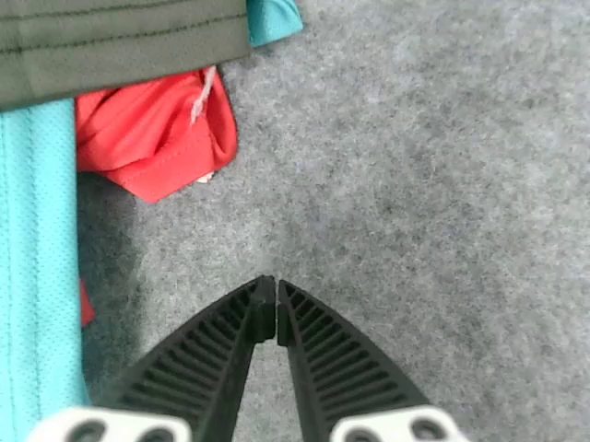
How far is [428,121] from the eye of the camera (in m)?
0.195

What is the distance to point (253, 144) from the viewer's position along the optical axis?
0.204 meters

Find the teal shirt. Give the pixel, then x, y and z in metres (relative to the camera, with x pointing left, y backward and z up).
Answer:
[38,239], at (0.091, -0.151, -0.008)

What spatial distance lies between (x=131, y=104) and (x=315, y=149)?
0.274 ft

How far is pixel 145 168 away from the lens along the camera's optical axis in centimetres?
18.4

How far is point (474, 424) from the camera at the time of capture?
0.611ft

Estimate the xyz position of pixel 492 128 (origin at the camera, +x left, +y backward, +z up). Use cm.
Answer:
(-9.2, -19.2, 4.1)

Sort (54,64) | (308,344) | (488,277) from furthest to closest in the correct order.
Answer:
(488,277) → (54,64) → (308,344)

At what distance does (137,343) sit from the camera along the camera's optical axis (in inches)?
7.96

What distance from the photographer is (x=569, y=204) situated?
0.614 ft

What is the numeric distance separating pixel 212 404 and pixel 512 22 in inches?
8.08

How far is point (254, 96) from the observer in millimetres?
205

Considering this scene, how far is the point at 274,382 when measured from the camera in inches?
7.54

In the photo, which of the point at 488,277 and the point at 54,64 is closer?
the point at 54,64

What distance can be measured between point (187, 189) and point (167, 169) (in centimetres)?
2.1

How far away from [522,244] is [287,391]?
125mm

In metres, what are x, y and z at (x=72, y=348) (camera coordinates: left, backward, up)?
(0.077, -0.149, -0.046)

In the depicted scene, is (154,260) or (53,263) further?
(154,260)
